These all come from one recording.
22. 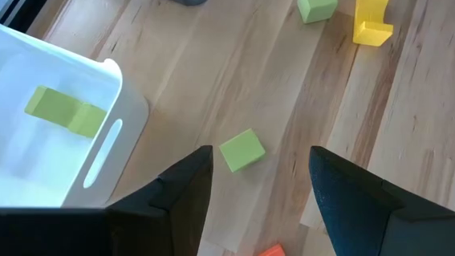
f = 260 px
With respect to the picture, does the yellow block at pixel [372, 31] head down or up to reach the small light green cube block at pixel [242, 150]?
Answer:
down
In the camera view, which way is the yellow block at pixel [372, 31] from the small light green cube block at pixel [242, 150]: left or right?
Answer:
right
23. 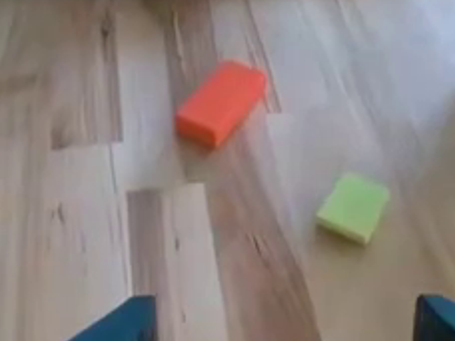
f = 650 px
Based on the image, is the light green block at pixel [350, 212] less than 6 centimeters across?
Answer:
yes
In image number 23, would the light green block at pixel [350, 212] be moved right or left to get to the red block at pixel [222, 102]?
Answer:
left
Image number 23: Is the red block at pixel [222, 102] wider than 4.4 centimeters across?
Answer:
no
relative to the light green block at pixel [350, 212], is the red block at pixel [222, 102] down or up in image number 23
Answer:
up
